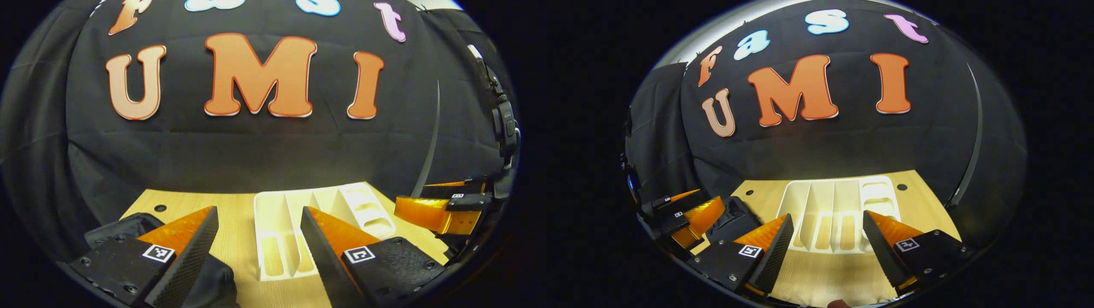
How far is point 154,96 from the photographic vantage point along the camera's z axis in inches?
19.27

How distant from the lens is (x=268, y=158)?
0.674m

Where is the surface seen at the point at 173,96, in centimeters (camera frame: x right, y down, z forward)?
(-34.0, -22.0, 50.3)

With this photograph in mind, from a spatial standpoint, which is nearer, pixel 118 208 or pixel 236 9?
pixel 236 9

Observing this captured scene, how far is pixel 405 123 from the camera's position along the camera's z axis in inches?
26.63

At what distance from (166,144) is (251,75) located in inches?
17.14

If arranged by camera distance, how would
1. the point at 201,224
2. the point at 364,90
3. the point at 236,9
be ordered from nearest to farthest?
the point at 201,224 < the point at 236,9 < the point at 364,90

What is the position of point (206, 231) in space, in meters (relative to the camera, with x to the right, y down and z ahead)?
(-0.047, 0.067, 0.112)

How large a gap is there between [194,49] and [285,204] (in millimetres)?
612

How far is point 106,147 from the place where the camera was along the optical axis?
1.770 ft

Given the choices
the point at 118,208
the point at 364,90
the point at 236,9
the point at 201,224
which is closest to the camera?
the point at 201,224

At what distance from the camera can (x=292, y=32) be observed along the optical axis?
44.6cm

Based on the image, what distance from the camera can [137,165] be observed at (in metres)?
0.610

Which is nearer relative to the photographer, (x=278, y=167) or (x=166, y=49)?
(x=166, y=49)

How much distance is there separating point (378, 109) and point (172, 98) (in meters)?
0.792

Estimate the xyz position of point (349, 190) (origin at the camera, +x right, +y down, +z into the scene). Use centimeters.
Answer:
(21.9, 12.2, 46.6)

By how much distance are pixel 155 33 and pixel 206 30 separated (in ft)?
0.698

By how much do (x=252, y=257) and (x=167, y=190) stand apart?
53.5 cm

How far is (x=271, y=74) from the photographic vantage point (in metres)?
0.506

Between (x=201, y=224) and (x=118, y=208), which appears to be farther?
(x=118, y=208)

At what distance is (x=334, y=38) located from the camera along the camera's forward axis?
465 millimetres

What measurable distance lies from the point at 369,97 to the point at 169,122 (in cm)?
76.4

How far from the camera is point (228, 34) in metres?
0.424
